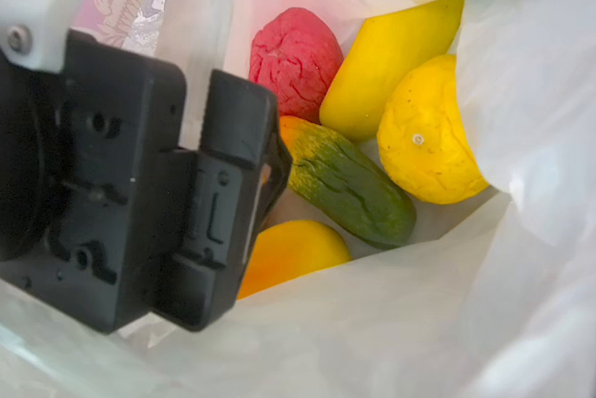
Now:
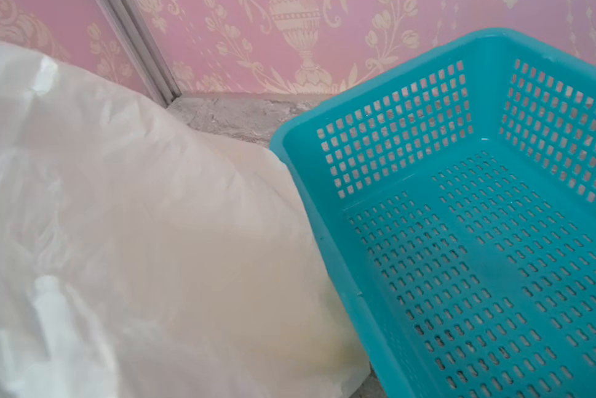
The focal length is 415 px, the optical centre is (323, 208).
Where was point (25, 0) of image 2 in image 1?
out of view
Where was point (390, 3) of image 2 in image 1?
out of view
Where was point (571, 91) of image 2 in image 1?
out of view
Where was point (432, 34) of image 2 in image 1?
out of view
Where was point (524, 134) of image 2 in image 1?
out of view
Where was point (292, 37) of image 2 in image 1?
out of view
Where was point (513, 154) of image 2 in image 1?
out of view
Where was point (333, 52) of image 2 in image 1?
out of view
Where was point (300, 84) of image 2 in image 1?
out of view
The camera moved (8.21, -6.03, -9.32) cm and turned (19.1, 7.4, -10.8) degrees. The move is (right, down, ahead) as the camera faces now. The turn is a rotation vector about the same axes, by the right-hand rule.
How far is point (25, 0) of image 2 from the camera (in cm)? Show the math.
Same point in image 1: out of view, so can't triangulate
Estimated depth ~ 58.9 cm
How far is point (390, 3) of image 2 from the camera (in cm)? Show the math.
Same point in image 1: out of view, so can't triangulate
Estimated depth ~ 51.9 cm
